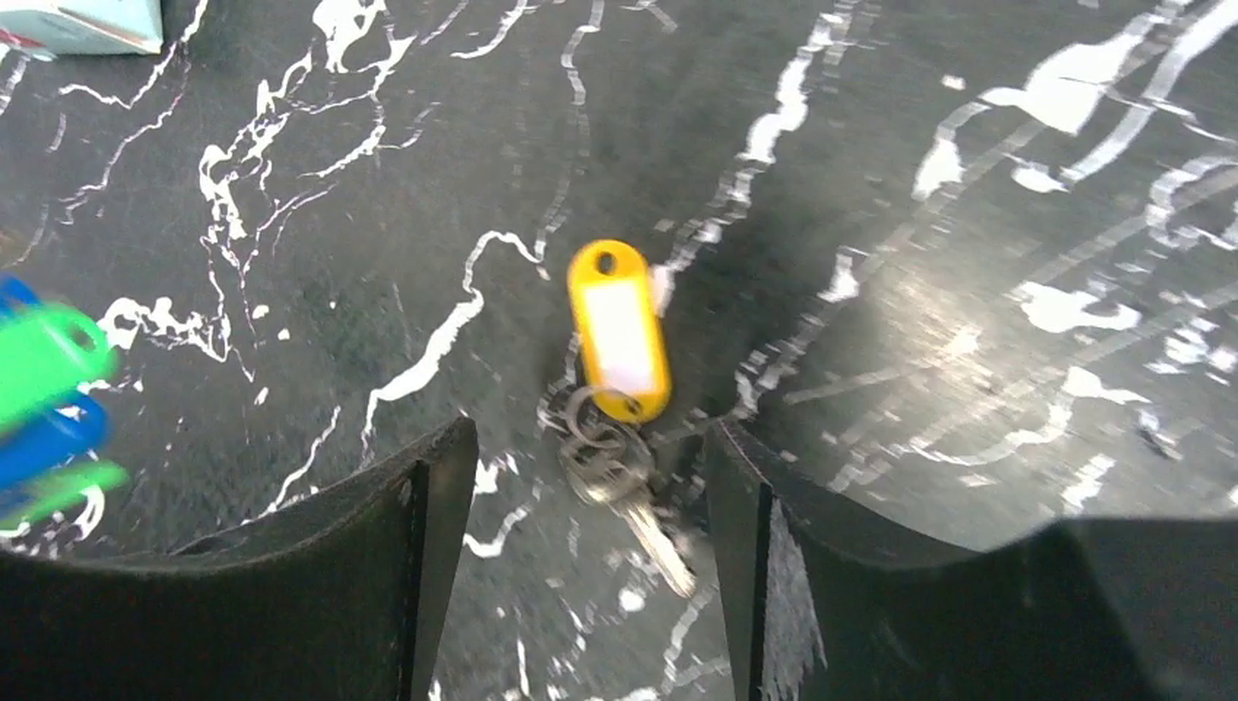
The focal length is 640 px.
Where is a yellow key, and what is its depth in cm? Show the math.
Pixel: (608, 273)
Opposite edges: (601, 242), (637, 422)
Apparent span = sqrt((637 - 601)^2 + (422 - 242)^2) = 184 px
Physical span: about 4.9 cm
Depth = focal length * physical span / apparent span = 640 * 4.9 / 184 = 17.0 cm
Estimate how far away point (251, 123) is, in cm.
20.0
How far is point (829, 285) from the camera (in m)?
0.156
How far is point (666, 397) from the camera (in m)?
0.171
